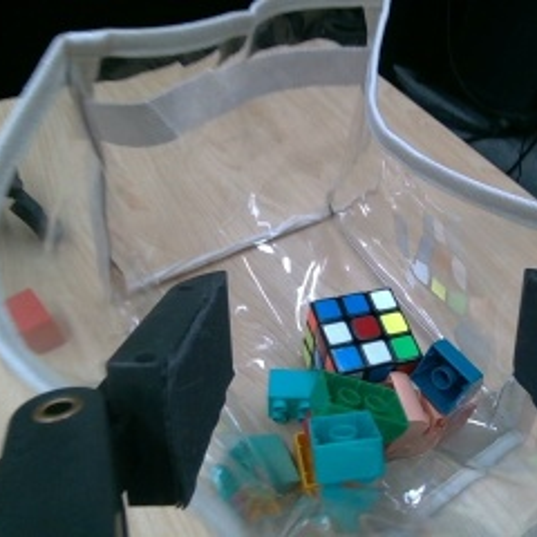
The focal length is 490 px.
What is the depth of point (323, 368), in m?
0.305
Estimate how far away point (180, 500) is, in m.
0.072
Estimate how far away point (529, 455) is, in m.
0.321
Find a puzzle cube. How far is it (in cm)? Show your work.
Pixel: (446, 374)
Opposite edges: (422, 355), (467, 400)
Size in pixels = sqrt((467 - 422)^2 + (400 - 355)^2) = 64 px
Real size ≈ 3.5 cm
Distance = focal length * real size / size in pixels = 490 * 3.5 / 64 = 26.8 cm
